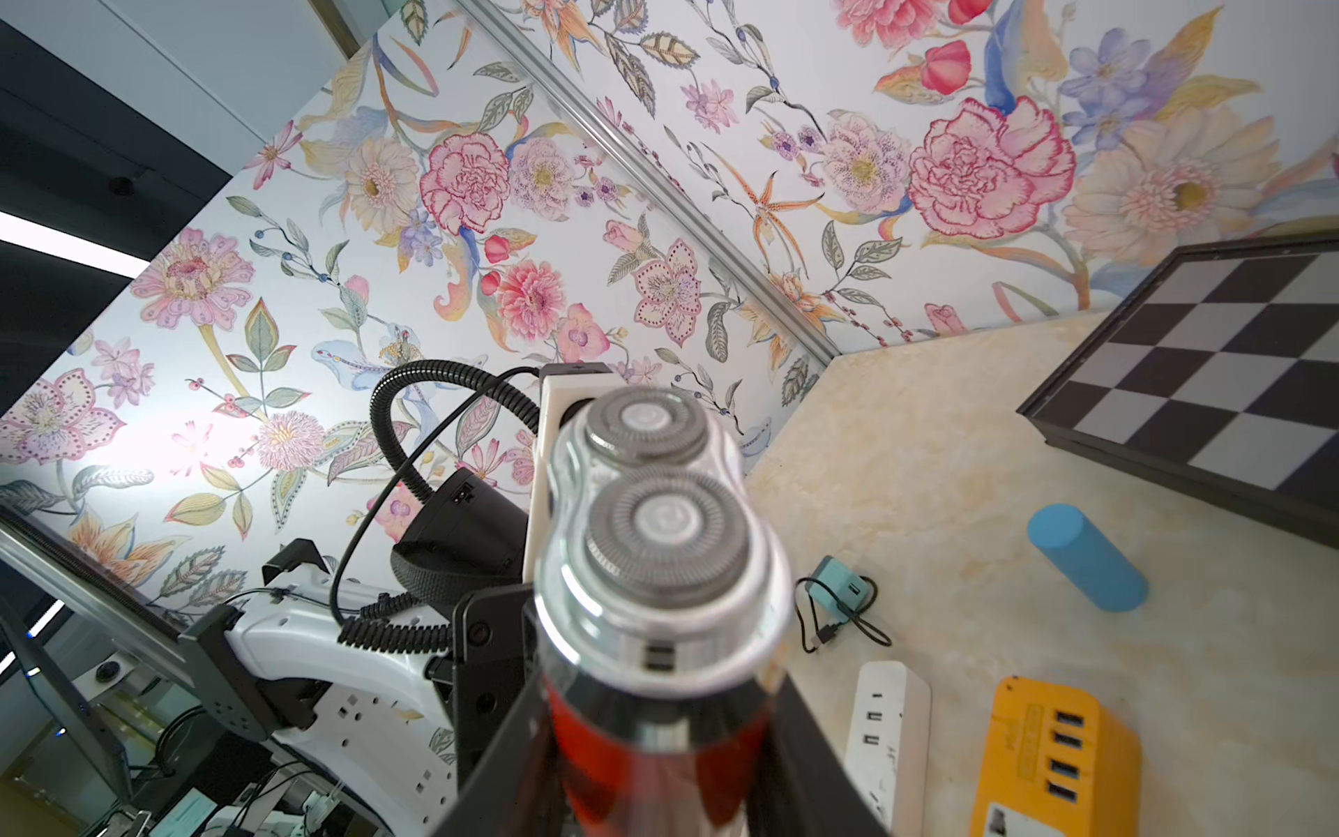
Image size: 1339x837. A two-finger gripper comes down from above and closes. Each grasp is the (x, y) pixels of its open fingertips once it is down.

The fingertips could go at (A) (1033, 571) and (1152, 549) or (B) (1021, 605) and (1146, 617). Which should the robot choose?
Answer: A

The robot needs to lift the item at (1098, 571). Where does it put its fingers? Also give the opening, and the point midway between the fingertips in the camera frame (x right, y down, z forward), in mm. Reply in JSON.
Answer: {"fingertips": [[1043, 582], [1132, 534]], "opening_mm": 51, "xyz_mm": [253, 86, 273]}

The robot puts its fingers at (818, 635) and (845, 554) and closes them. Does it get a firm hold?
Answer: Yes

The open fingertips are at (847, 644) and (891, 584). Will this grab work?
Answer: No

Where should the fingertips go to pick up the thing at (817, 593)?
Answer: [[824, 624], [864, 568]]

